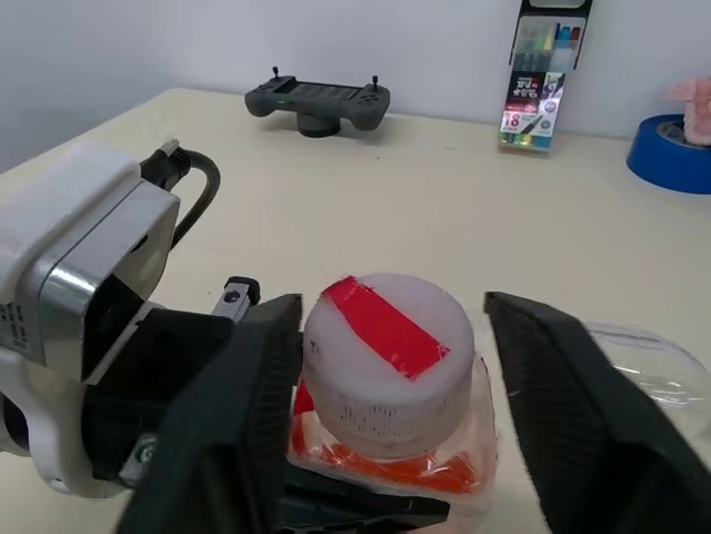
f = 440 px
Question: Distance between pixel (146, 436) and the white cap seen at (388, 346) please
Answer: roughly 8 centimeters

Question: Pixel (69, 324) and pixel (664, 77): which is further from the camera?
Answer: I think pixel (664, 77).

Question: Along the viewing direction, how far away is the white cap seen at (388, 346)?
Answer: I'd say 10 centimeters.

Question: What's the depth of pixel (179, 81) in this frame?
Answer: Somewhere near 80 centimeters.

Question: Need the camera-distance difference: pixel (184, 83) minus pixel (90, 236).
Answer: 71 centimeters more distance.

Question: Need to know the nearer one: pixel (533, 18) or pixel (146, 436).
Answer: Pixel (146, 436) is nearer the lens.

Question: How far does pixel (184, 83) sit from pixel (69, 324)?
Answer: About 83 centimeters.

